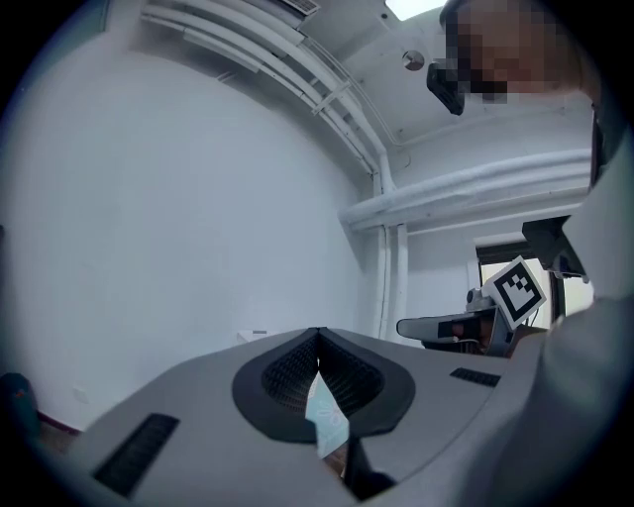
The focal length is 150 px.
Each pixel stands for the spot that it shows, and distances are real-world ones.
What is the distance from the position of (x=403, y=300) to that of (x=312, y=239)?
2.942 feet

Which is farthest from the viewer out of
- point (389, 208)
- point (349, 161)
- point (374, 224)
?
point (349, 161)

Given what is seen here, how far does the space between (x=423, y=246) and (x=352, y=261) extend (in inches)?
28.71

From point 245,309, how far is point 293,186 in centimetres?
92.6

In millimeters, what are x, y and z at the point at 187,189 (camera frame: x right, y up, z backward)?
(-666, 334, -589)

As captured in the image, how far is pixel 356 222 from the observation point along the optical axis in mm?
1519

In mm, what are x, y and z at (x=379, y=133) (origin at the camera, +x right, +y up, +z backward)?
(790, 1549, -1516)

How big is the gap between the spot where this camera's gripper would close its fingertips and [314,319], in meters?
1.073

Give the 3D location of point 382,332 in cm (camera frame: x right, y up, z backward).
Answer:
(54.8, -65.6, -112.1)

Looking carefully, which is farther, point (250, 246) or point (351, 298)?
point (351, 298)

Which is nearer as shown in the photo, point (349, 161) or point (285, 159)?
point (285, 159)

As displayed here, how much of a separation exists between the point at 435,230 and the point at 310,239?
120.1 centimetres

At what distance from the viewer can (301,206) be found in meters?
1.128

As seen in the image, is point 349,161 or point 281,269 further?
point 349,161

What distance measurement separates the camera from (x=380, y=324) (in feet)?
3.793

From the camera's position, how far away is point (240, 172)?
0.801m

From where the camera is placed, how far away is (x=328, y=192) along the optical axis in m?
1.394

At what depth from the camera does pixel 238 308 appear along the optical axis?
72.3cm

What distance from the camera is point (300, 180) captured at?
115.3 centimetres

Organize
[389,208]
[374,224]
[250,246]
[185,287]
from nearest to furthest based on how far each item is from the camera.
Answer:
[185,287], [250,246], [389,208], [374,224]

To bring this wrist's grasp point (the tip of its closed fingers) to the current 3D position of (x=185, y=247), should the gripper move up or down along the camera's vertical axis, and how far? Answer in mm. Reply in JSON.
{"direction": "up", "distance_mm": 89}

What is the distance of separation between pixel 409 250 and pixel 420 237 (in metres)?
0.171

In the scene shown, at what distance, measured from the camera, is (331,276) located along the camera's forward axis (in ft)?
4.191

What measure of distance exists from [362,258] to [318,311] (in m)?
0.853

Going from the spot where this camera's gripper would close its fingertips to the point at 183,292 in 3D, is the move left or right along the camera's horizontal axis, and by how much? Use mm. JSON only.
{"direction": "left", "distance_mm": 630}

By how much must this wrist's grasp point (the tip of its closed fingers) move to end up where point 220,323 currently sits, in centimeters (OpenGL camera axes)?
(-50.3, -29.7, -53.4)

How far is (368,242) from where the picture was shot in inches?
68.66
